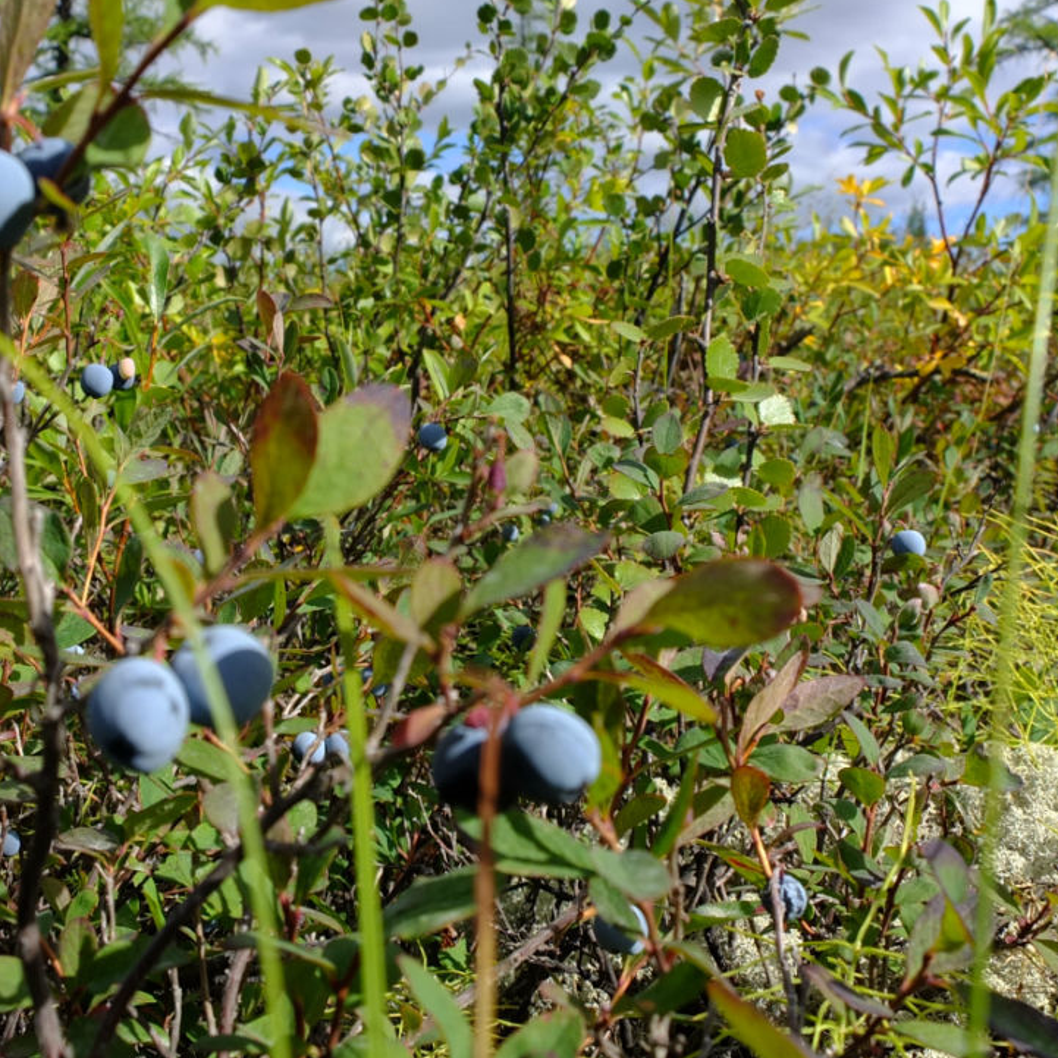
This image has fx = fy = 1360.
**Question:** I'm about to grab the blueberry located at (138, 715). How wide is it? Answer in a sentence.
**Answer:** The blueberry located at (138, 715) is roughly 10 millimetres across.

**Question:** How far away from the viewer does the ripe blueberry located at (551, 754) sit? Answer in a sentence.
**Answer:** The ripe blueberry located at (551, 754) sits 128 millimetres from the camera.

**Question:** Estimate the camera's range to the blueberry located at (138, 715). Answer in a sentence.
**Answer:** The estimated depth of the blueberry located at (138, 715) from the camera is 129 millimetres.

